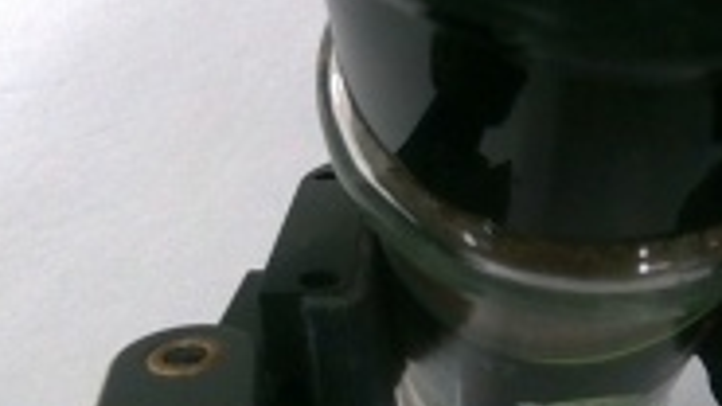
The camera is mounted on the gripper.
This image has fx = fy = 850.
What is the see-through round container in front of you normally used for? It is normally used for storing small items or food.
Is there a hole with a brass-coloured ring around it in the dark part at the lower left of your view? Yes, there is.
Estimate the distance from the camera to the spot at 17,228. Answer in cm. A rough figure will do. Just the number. 16
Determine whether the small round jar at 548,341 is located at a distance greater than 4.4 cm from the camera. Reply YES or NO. YES
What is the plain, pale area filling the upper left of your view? A white surface
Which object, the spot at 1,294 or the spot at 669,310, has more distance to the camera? spot at 1,294
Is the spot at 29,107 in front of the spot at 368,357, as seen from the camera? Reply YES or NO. NO
